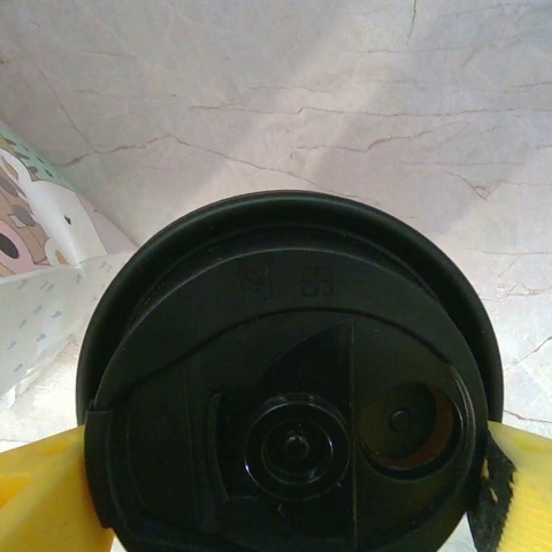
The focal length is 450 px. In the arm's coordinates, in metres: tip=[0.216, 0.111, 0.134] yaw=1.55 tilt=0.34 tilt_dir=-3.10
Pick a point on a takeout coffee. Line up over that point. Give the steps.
Takeout coffee: pixel (290, 392)
Where the gripper would land: (291, 447)
Gap right in the picture: about 0.000 m
Gap up in the picture: about 0.016 m
Picture right, in the arm's axes = (cos(yaw), sin(yaw)) = (cos(1.55), sin(1.55)) = (0.021, 1.000)
Picture up, in the arm's axes = (-sin(yaw), cos(yaw)) = (-1.000, 0.021)
Move = gap right * picture right + gap up * picture up = 0.000 * (0.021, 1.000) + 0.016 * (-1.000, 0.021) = (-0.016, 0.000) m
Target = tip + move = (0.216, 0.111) + (-0.016, 0.000) = (0.200, 0.111) m
Length of the move = sqrt((-0.016)^2 + 0.000^2) = 0.016 m
Lined up to begin with (within 0.02 m)? 0.016 < 0.02, so yes
